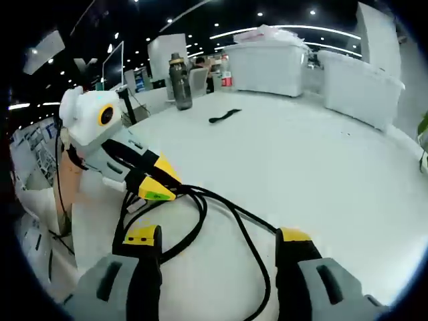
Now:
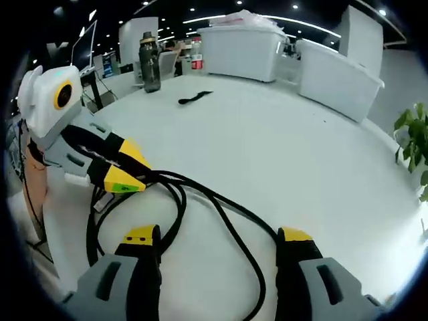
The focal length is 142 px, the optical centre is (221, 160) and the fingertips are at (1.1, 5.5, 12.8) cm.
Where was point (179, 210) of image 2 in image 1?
[201, 218]
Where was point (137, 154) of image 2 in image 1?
[170, 169]
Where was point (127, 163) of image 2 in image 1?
[160, 176]
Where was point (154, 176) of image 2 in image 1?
[184, 189]
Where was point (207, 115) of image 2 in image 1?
[235, 133]
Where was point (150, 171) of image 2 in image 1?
[181, 185]
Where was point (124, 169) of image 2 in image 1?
[157, 180]
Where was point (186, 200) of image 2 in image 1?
[208, 209]
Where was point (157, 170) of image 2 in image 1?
[187, 185]
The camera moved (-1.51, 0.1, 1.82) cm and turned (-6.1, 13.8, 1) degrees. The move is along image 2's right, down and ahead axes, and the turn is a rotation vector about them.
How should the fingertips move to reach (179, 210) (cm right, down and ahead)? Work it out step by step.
In image 1: (201, 218)
Lens distortion: too large to triangulate
Estimated depth ≈ 12.9 cm
Right of the camera ≈ -4.1 cm
Down from the camera ≈ 4.9 cm
Offset = (right, down, depth) − fingertips = (-4.1, 4.9, 12.9) − (1.1, 5.5, 12.8) = (-5.2, -0.6, 0.1) cm
If I closed now, would that point be between the fingertips? no
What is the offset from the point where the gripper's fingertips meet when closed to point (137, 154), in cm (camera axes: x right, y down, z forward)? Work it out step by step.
In image 1: (170, 169)
Lens distortion: too large to triangulate
Estimated depth ≈ 14.5 cm
Right of the camera ≈ -9.8 cm
Down from the camera ≈ -0.8 cm
Offset = (right, down, depth) − fingertips = (-9.8, -0.8, 14.5) − (1.1, 5.5, 12.8) = (-10.9, -6.3, 1.7) cm
If I closed now, would that point be between the fingertips? no
